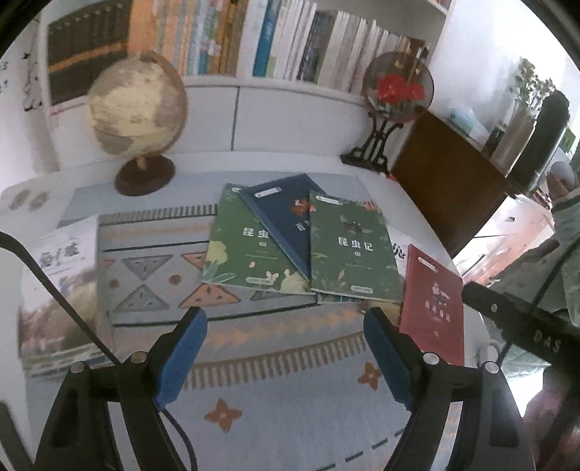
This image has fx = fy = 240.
Camera distance of the spot at 245,112? Round it. Answer: From the lens, the spot at 245,112 is about 19 in away.
Give the depth of the spot at 237,122 relative to the camera. Round it. Answer: The spot at 237,122 appears at a camera distance of 20 in.
the spot at 265,242 further from lens than the spot at 460,256
(yes/no) Answer: No.
